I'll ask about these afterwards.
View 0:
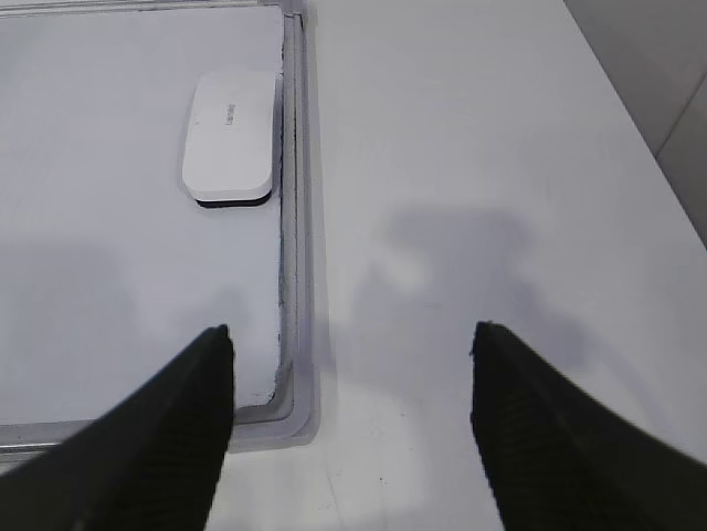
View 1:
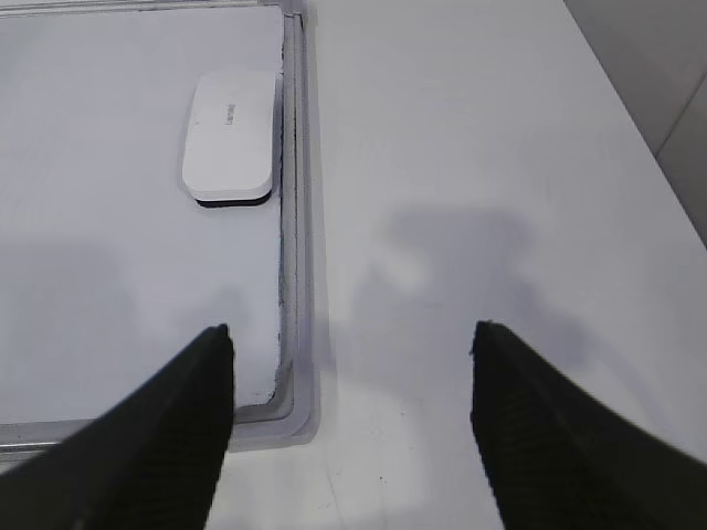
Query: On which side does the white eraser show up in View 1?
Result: left
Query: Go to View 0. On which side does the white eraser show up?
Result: left
